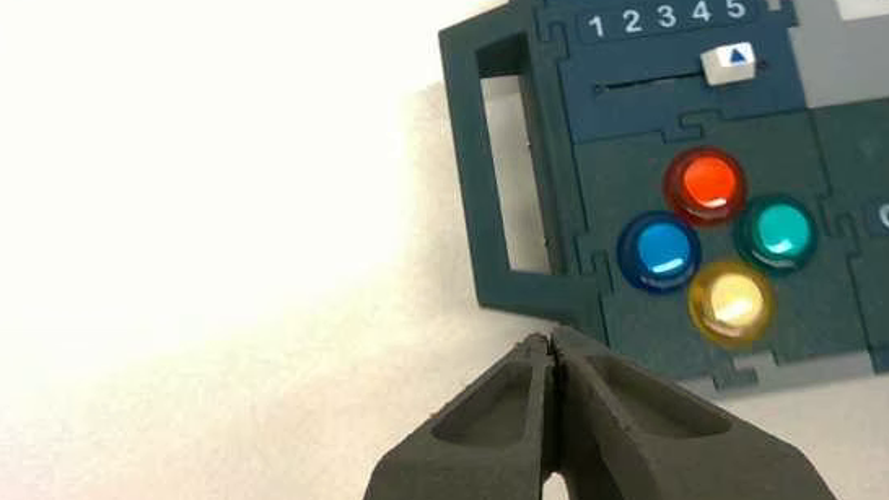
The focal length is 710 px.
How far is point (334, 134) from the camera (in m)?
0.382
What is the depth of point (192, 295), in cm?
36.4
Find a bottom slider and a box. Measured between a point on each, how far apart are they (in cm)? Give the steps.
Bottom slider: pixel (728, 64), depth ≈ 27.8 cm
Box: pixel (790, 253), depth ≈ 27.0 cm
Gap in the image plane ≈ 7.7 cm
Depth gap = 27.8 − 27.0 = 0.8 cm
Straight-line distance = √(gap in the image plane² + depth gap²) = √(7.7² + 0.8²) = 7.7 cm
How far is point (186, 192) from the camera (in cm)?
37.6
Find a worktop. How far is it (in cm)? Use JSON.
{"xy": [139, 336], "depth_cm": 36.0}
